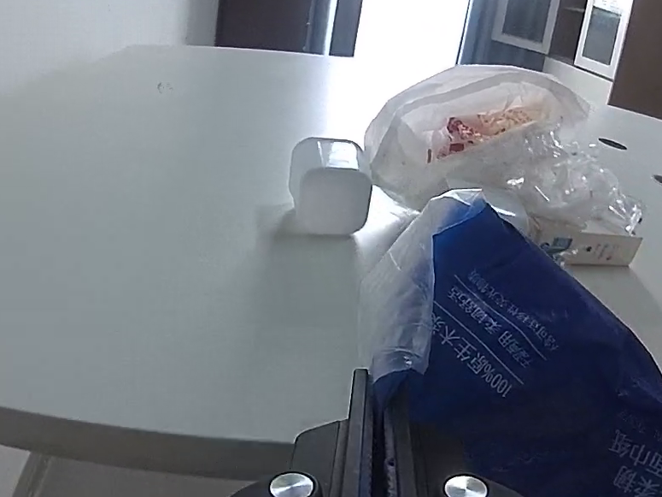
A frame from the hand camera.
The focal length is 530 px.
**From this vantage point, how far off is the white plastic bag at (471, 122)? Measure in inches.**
The estimated depth of the white plastic bag at (471, 122) from the camera is 17.1 in.

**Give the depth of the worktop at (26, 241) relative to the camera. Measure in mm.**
Seen from the camera, the worktop at (26, 241) lies at a depth of 328 mm.

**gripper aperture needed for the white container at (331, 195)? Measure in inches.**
Side to side, the width of the white container at (331, 195) is about 2.5 in.

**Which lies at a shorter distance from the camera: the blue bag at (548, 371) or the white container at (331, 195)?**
Of the blue bag at (548, 371) and the white container at (331, 195), the one in front from the camera's view is the blue bag.

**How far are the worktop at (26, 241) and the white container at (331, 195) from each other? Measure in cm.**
The distance of the worktop at (26, 241) from the white container at (331, 195) is about 23.6 cm.

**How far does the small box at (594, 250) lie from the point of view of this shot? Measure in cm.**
In camera coordinates, the small box at (594, 250) has a depth of 42.7 cm.

